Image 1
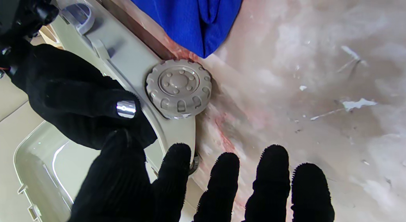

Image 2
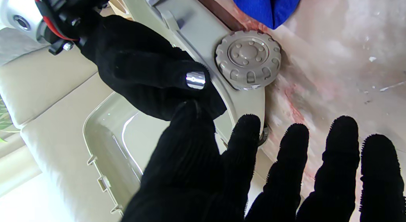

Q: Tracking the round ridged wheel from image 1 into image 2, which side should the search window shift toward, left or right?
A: right
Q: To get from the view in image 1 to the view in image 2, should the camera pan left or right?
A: left
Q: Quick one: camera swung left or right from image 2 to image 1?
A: right
